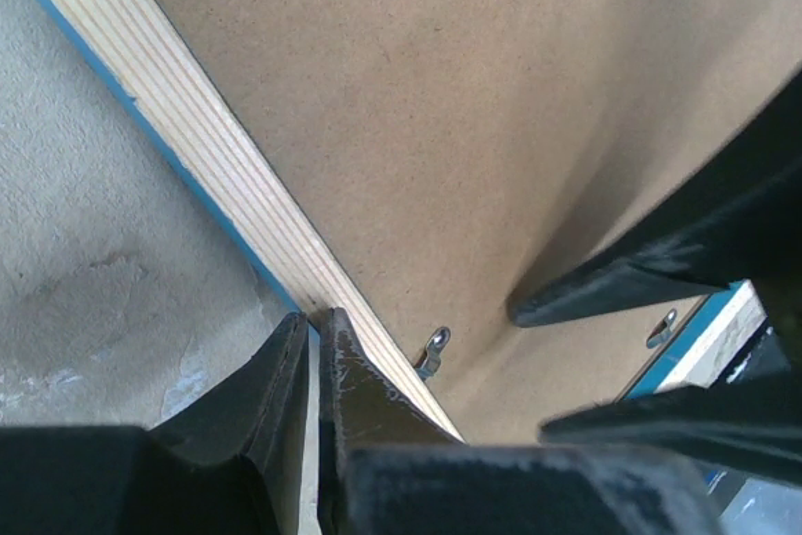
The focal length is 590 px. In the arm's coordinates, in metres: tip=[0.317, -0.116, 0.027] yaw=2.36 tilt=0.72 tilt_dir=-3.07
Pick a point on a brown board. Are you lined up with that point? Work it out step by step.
Brown board: at (487, 51)
Going straight down, the gripper lands at: (291, 299)
Gap right in the picture: about 0.057 m
Gap up in the picture: about 0.063 m
Picture right, in the arm's axes = (cos(yaw), sin(yaw)) = (cos(2.36), sin(2.36)) = (-0.710, 0.704)
Picture up, in the arm's axes = (-sin(yaw), cos(yaw)) = (-0.704, -0.710)
Move = gap right * picture right + gap up * picture up = 0.057 * (-0.710, 0.704) + 0.063 * (-0.704, -0.710) = (-0.085, -0.005) m
New position = tip + move = (0.317, -0.116) + (-0.085, -0.005) = (0.232, -0.121) m
Distance to move = sqrt((-0.085)^2 + (-0.005)^2) = 0.085 m
Lined up (within 0.02 m)? 0.085 >= 0.02, so no
